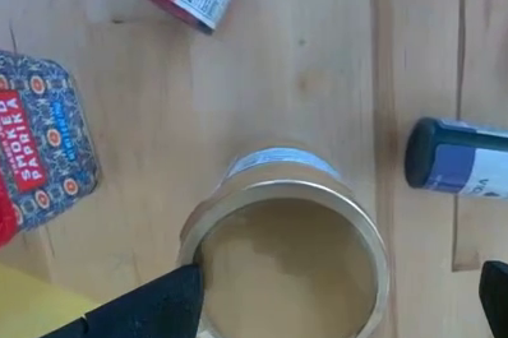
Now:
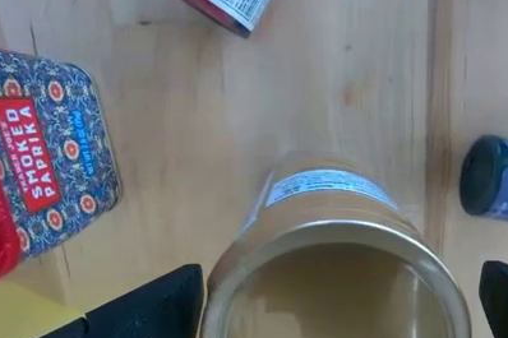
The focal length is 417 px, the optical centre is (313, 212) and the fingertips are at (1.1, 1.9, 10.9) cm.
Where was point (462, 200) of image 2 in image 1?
[406, 176]
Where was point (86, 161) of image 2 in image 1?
[67, 148]
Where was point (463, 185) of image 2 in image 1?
[407, 162]
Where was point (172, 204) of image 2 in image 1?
[149, 187]
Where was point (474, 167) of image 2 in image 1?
[414, 146]
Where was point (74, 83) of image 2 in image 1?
[54, 77]
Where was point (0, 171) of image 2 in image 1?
out of view
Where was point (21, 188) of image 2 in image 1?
[12, 170]
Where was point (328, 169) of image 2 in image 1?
[283, 147]
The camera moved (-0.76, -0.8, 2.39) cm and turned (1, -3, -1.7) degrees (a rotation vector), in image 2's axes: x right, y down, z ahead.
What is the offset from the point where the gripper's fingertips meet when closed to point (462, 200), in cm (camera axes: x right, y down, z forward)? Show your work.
Match in image 1: (406, 176)
Lens distortion: small
Corrected for the turn = (406, 176) rotated by (-1, 3, 1.7) degrees = (430, 186)
Disparity in x = 430 - 462 = -32 px
Pixels from centre = 430 - 313 = 117 px
Depth = (focal length × move right - pixels from centre × move ahead) / disparity = (417 × (-0.76) - 117 × 2.39) / (-32) = (-316.92 - 279.63) / (-32) = -596.55 / (-32) = 18.6 cm
Right of the camera = (x - centre x) × depth / focal length = (462 - 313) × 18.6 / 417 = 6.6 cm
Down from the camera = (y - centre y) × depth / focal length = (200 - 212) × 18.6 / 417 = -0.5 cm
From the fingertips = (right, down, depth) - fingertips = (6.6, -0.5, 18.6) - (1.1, 1.9, 10.9) = (5.5, -2.4, 7.7) cm
Would the fingertips close on that exact spot? no
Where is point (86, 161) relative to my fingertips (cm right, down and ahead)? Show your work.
Match in image 1: (67, 148)
Lens distortion: small
Corrected for the turn = (67, 148) rotated by (-1, 3, 1.7) degrees = (98, 150)
Disparity in x = 98 - 86 = 12 px
Pixels from centre = 98 - 313 = -215 px
Depth = (focal length × move right - pixels from centre × move ahead) / disparity = (417 × (-0.76) - (-215) × 2.39) / 12 = (-316.92 - (-513.85)) / 12 = 196.93 / 12 = 16.4 cm
Right of the camera = (x - centre x) × depth / focal length = (86 - 313) × 16.4 / 417 = -8.9 cm
Down from the camera = (y - centre y) × depth / focal length = (161 - 212) × 16.4 / 417 = -2.0 cm
From the fingertips = (right, down, depth) - fingertips = (-8.9, -2.0, 16.4) - (1.1, 1.9, 10.9) = (-10.0, -3.9, 5.5) cm
Would the fingertips close on that exact spot? no
